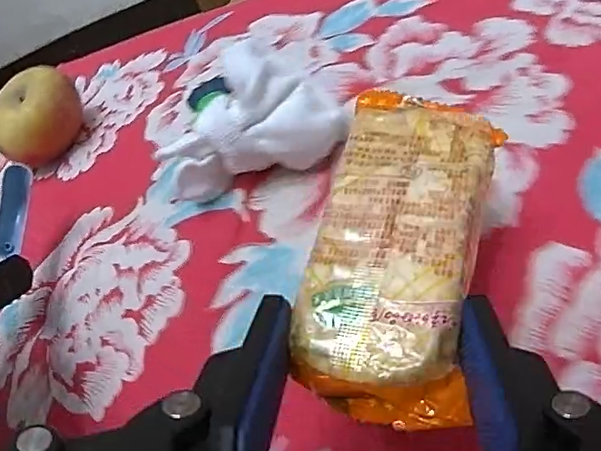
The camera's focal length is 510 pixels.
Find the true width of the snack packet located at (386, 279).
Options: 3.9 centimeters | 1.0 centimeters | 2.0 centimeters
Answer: 3.9 centimeters
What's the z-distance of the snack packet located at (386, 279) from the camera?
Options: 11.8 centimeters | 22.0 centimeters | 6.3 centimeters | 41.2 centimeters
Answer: 11.8 centimeters
